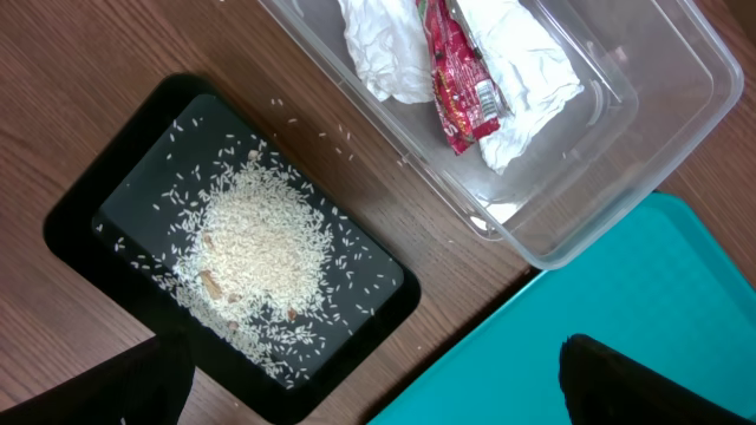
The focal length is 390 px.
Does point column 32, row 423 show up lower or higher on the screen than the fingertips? In the picture, point column 32, row 423 appears lower than the fingertips.
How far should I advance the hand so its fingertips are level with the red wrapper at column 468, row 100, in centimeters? Roughly 25.6cm.
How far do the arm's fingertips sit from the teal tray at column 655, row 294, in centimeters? Looks like 40.4cm.
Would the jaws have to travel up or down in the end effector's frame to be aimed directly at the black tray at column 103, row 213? In gripper coordinates, pointing straight at the black tray at column 103, row 213 requires the gripper to move down.
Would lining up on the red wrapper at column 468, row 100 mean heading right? yep
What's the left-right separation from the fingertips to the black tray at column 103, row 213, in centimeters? Roughly 24.7cm to the left for the black tray at column 103, row 213.
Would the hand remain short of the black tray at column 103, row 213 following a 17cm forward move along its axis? yep
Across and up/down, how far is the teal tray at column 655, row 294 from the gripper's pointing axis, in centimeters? To center the teal tray at column 655, row 294 on the tool axis, the gripper moves 27.8cm to the right and 17.0cm down.
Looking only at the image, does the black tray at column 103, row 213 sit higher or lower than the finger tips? In the image, the black tray at column 103, row 213 appears higher than the finger tips.
